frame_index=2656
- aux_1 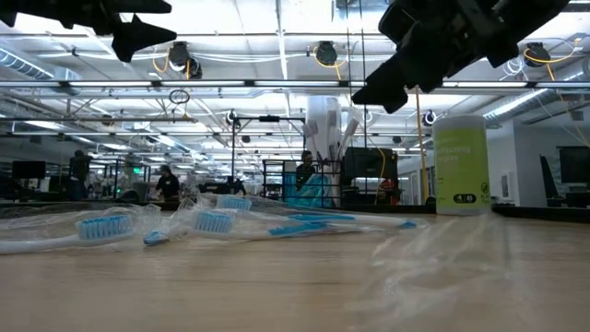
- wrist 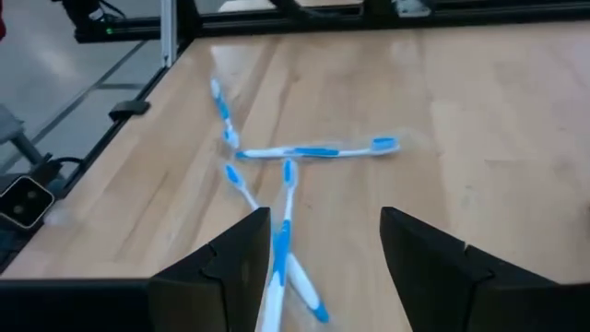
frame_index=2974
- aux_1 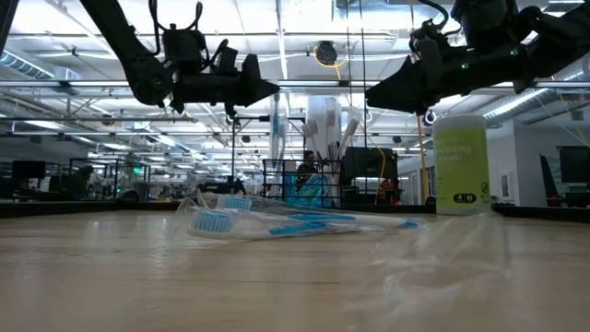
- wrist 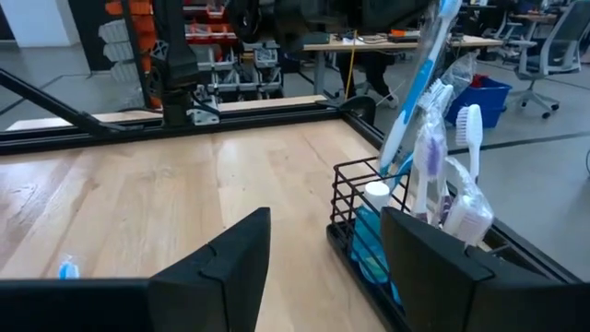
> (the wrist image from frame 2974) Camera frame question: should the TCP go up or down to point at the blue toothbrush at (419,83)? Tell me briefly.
Up from the camera's view.
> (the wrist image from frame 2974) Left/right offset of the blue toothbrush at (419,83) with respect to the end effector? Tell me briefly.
I'd say 0.086m to the right.
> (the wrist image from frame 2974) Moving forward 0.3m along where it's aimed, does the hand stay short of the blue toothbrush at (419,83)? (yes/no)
No
